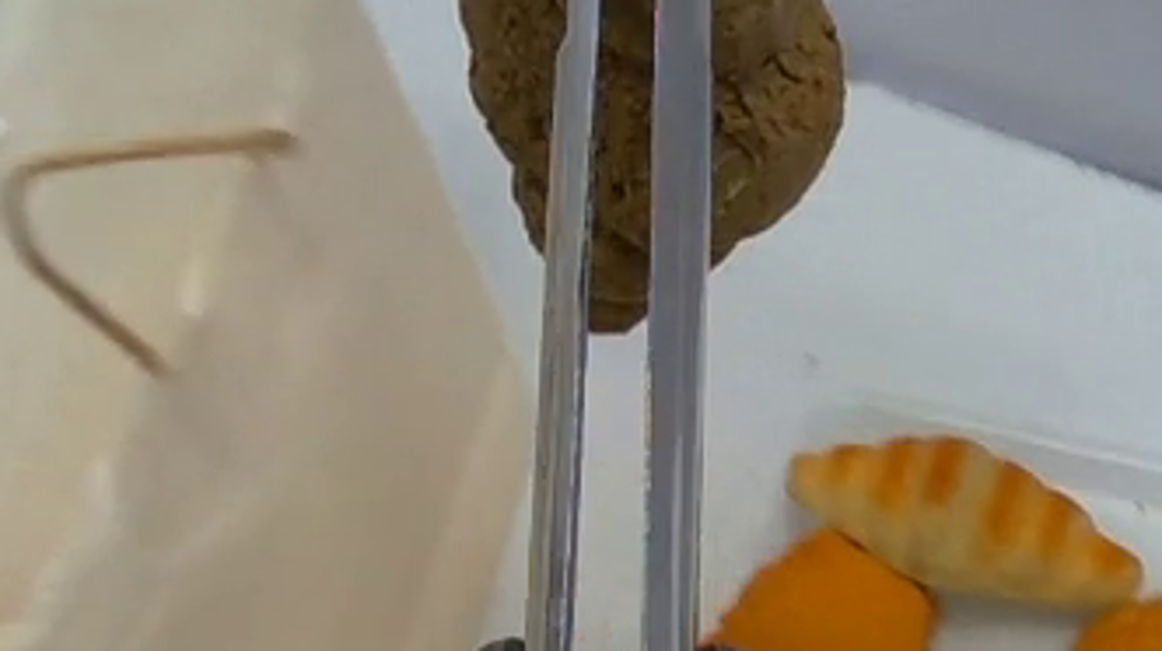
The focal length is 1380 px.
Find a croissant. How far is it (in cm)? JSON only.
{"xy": [953, 516], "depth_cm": 56.6}
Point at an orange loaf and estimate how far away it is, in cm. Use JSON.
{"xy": [834, 631], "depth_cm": 56.9}
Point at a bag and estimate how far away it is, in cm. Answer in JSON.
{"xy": [89, 474], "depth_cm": 35.2}
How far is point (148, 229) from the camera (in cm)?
37.8
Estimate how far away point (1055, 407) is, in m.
0.653
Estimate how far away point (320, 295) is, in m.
0.431
